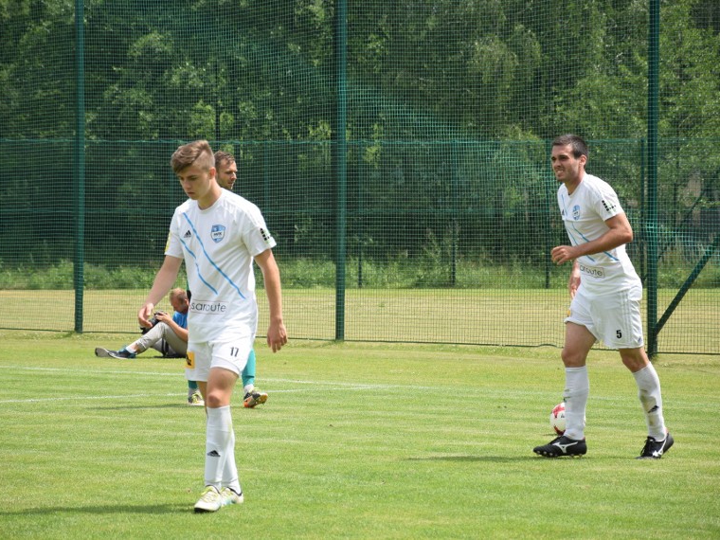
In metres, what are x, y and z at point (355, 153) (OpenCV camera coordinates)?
(-0.08, -2.29, 46.31)

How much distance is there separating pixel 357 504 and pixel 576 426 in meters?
3.98

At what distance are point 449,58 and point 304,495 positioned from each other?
169ft

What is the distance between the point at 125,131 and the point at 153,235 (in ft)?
29.8

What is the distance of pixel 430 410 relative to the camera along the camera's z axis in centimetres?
2181

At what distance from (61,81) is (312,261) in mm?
17148

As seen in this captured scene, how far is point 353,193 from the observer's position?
165 ft

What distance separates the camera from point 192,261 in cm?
1361

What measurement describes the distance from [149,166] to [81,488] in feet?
134

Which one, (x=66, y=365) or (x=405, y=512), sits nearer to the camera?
(x=405, y=512)

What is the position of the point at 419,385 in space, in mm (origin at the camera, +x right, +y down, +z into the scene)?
(674, 1311, 26690)

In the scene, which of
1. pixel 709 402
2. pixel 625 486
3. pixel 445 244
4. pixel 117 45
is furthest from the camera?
pixel 117 45

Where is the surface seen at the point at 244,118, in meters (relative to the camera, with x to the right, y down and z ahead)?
(-2.92, -3.84, 59.49)

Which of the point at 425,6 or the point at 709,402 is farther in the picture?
the point at 425,6

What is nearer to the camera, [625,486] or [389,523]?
[389,523]

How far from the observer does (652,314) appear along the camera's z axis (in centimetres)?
3204

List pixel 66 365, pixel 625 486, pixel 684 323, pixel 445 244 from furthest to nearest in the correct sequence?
1. pixel 445 244
2. pixel 684 323
3. pixel 66 365
4. pixel 625 486

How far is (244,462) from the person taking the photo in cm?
1564

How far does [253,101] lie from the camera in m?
59.6

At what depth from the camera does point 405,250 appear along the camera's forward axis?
5185cm

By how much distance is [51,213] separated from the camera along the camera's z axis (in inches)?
2123

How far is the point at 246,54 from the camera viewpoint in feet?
190

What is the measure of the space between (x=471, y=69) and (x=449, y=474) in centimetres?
4762
